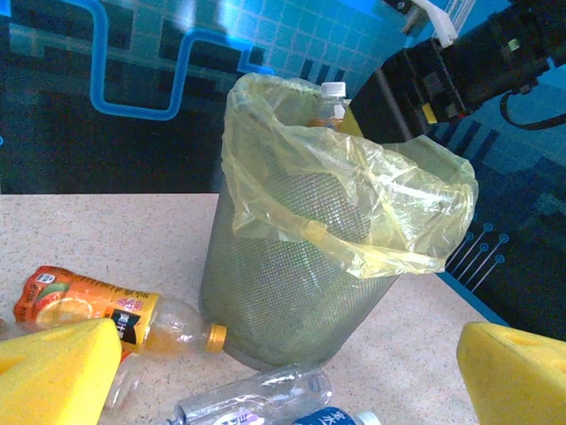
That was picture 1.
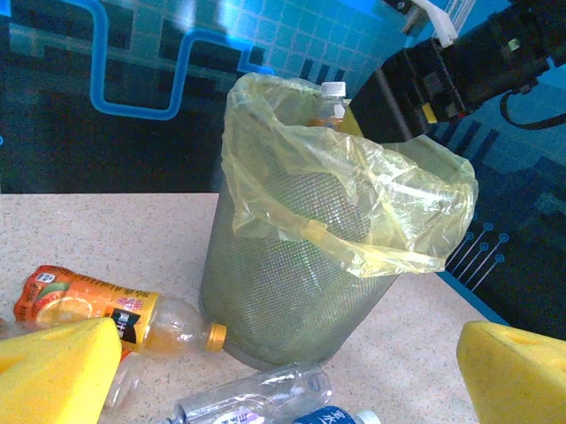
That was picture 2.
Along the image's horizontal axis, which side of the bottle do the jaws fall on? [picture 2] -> right
